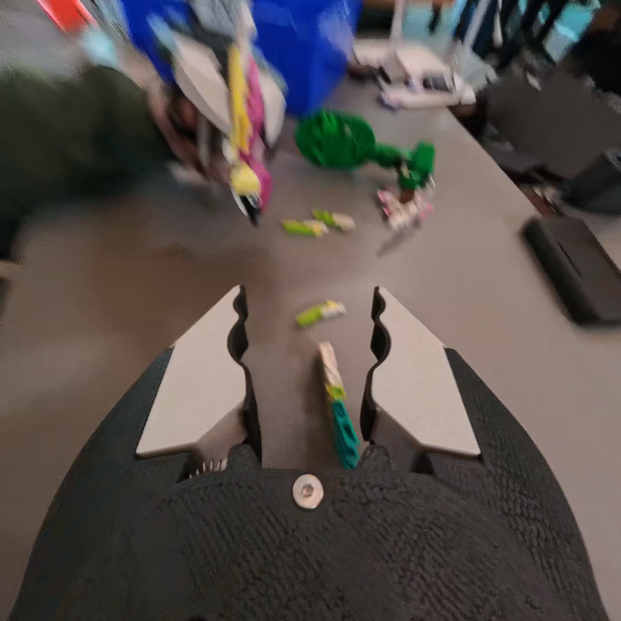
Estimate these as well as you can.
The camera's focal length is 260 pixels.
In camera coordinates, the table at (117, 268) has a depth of 9.8 inches.
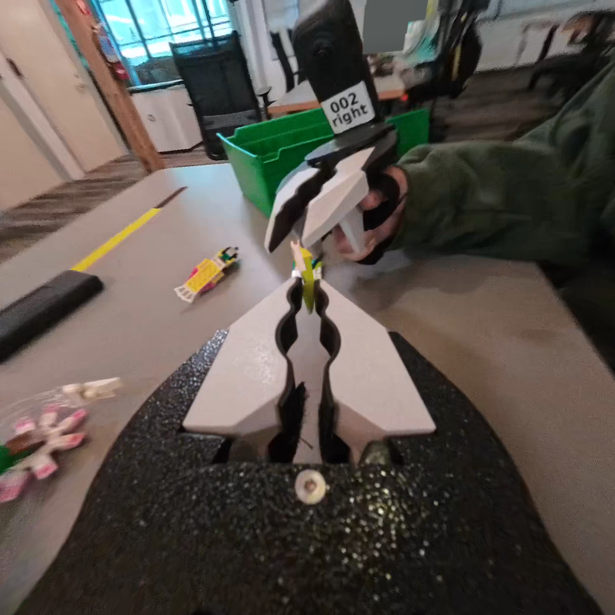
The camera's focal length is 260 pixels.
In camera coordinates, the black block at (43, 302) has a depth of 11.6 inches.
